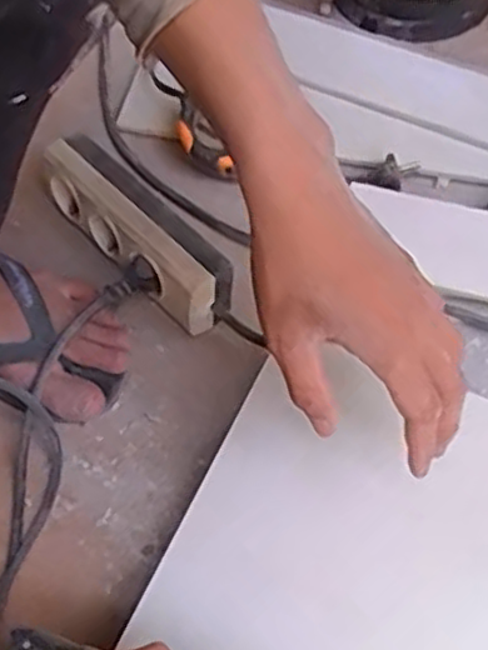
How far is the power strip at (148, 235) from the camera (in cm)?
62.2
